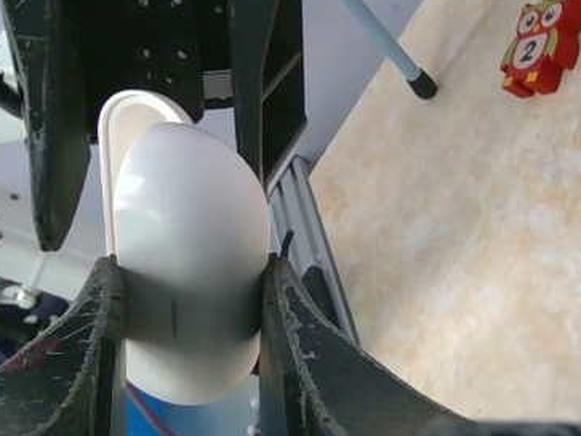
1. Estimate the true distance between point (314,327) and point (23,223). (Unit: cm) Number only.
43.6
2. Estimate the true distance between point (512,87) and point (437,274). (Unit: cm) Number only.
14.5
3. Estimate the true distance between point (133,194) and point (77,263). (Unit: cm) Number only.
40.9
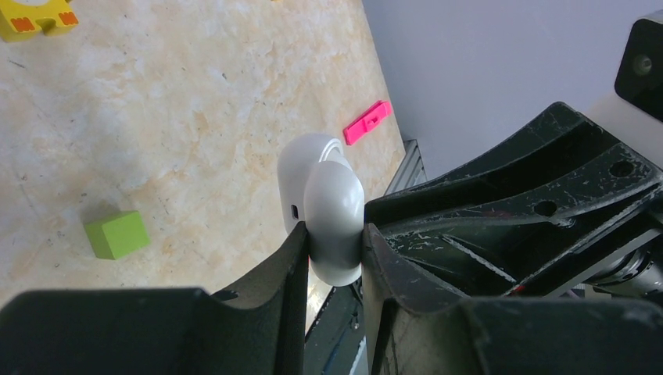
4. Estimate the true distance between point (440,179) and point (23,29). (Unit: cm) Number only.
24.6
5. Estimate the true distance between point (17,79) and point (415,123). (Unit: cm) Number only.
66.2
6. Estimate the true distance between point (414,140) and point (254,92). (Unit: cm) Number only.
49.2
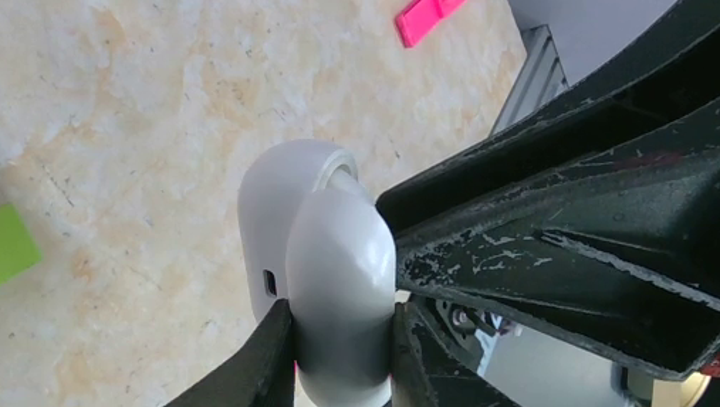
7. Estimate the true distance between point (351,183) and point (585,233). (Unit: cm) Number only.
5.3
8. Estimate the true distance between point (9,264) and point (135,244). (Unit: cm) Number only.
7.4
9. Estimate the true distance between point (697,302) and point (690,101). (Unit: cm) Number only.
4.8
